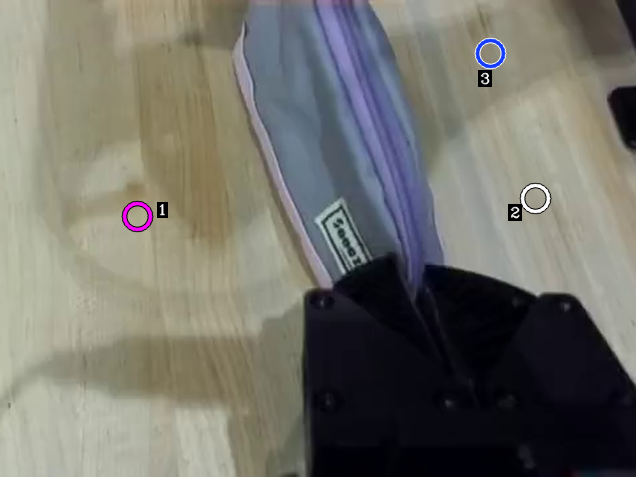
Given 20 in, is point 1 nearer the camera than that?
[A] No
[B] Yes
[B] Yes
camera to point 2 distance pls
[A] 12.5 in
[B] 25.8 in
[A] 12.5 in
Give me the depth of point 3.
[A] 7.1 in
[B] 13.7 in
[B] 13.7 in
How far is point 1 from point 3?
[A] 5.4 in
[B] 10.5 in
[B] 10.5 in
